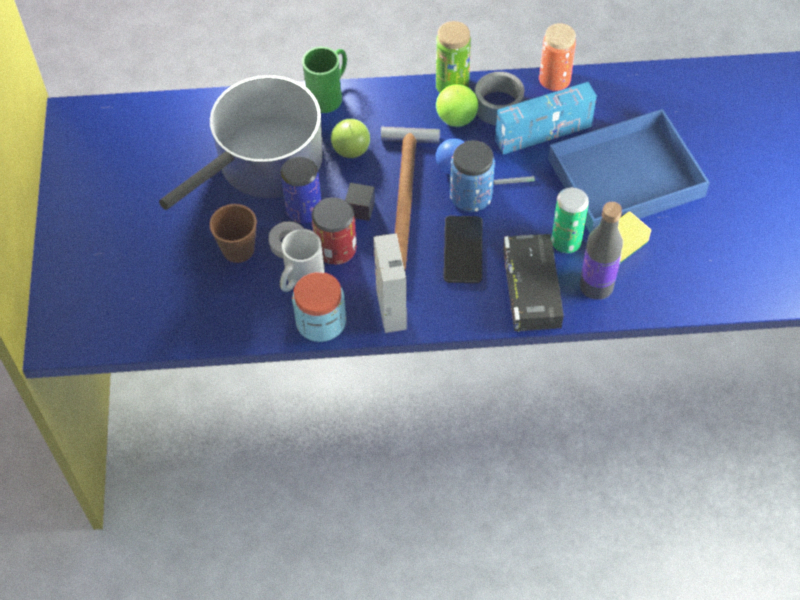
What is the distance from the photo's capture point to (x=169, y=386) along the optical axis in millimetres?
3056

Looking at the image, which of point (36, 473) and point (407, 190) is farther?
point (36, 473)

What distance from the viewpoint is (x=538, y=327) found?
7.598ft

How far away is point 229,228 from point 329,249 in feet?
0.639

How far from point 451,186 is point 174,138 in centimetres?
55.0

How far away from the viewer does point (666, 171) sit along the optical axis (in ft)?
8.195

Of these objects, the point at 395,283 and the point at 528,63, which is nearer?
the point at 395,283

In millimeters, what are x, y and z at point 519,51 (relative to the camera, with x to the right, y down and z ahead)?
(320, -666, 3579)

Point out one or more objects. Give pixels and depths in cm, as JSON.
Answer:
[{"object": "cube", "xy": [361, 200], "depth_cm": 241.9}, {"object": "bottle", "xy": [602, 255], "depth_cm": 223.8}]

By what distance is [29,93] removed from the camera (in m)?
2.476

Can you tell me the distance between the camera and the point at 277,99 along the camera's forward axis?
253.6 centimetres

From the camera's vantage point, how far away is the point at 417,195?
2.480 metres

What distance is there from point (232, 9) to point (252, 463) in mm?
1373

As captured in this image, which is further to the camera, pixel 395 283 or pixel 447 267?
pixel 447 267

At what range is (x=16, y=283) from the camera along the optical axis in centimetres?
229.4

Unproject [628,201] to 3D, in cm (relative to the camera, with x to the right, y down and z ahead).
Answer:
(42.1, -18.2, 246.3)

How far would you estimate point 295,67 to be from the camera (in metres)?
3.559

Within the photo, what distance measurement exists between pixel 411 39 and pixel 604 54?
1.703 feet
